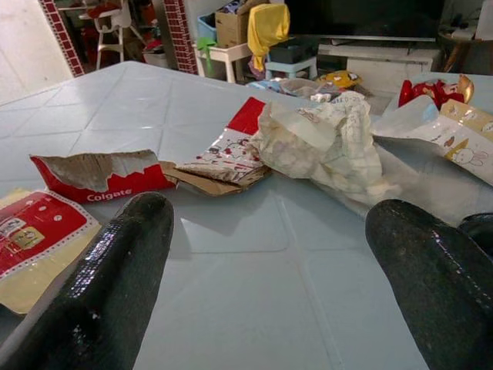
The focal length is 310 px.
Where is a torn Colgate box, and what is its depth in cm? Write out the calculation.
Position in the image: (101, 173)
Endpoints: (44, 180), (165, 173)
Apparent span = sqrt((165 - 44)^2 + (180 - 173)^2) = 121 px
Actual span: about 10.8 cm
Depth = focal length * actual span / apparent span = 310 * 10.8 / 121 = 27.7 cm
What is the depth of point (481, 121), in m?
0.26
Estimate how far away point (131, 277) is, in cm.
6.9
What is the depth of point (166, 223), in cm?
9.6
